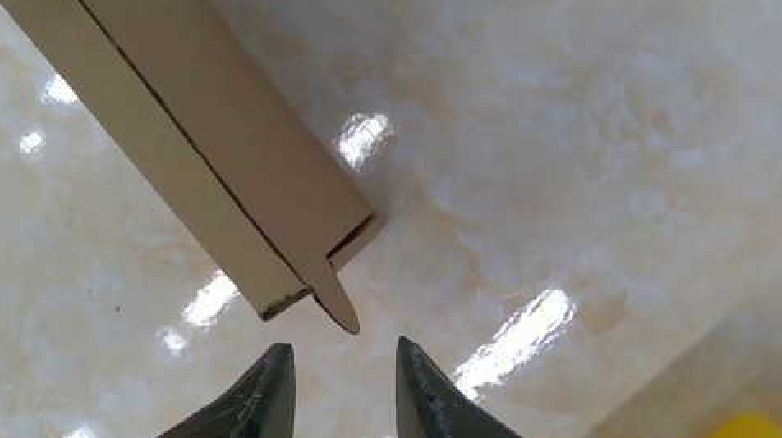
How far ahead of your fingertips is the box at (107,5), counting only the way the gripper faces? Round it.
Ignoring sideways offset, the box at (107,5) is ahead of the fingertips along the approach axis by 8 cm.
